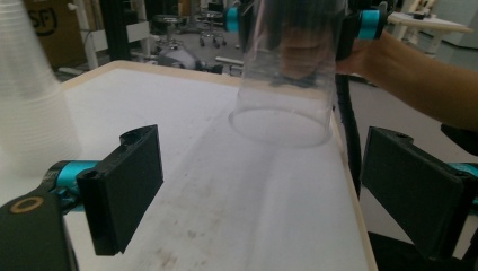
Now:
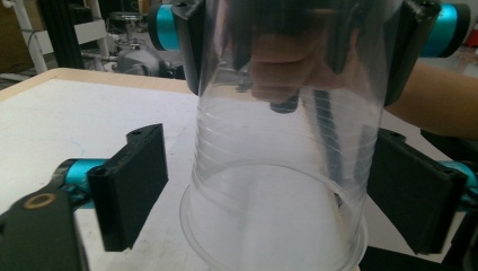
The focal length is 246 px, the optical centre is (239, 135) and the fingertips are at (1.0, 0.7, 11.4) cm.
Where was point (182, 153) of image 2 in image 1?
[222, 129]
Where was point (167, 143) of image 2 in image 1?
[210, 122]
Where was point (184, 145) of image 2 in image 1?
[223, 124]
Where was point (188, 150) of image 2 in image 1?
[227, 128]
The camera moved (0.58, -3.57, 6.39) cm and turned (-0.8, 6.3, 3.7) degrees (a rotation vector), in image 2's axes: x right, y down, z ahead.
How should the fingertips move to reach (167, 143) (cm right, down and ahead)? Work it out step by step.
Match in image 1: (210, 122)
Lens distortion: small
Without the rotation = (210, 122) rotated by (0.8, -6.3, -3.7) degrees = (181, 121)
Shift in y = 121 - 143 = -22 px
Pixels from centre = 121 - 135 = -14 px
Depth = (focal length * move down - pixels from centre * move ahead) / shift = (246 * (-3.57) - (-14) * 6.39) / (-22) = (-878.22 - (-89.46)) / (-22) = -788.76 / (-22) = 35.9 cm
Right of the camera = (x - centre x) * depth / focal length = (167 - 239) * 35.9 / 246 = -10.5 cm
Down from the camera = (y - centre y) * depth / focal length = (143 - 135) * 35.9 / 246 = 1.2 cm
Offset = (right, down, depth) - fingertips = (-10.5, 1.2, 35.9) - (1.0, 0.7, 11.4) = (-11.5, 0.5, 24.5) cm
Between the fingers? no
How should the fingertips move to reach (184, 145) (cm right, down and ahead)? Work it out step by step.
Match in image 1: (223, 124)
Lens distortion: small
Without the rotation = (223, 124) rotated by (0.8, -6.3, -3.7) degrees = (195, 122)
Shift in y = 122 - 145 = -23 px
Pixels from centre = 122 - 135 = -13 px
Depth = (focal length * move down - pixels from centre * move ahead) / shift = (246 * (-3.57) - (-13) * 6.39) / (-23) = (-878.22 - (-83.07)) / (-23) = -795.15 / (-23) = 34.6 cm
Right of the camera = (x - centre x) * depth / focal length = (184 - 239) * 34.6 / 246 = -7.7 cm
Down from the camera = (y - centre y) * depth / focal length = (145 - 135) * 34.6 / 246 = 1.4 cm
Offset = (right, down, depth) - fingertips = (-7.7, 1.4, 34.6) - (1.0, 0.7, 11.4) = (-8.7, 0.7, 23.2) cm
Between the fingers? no
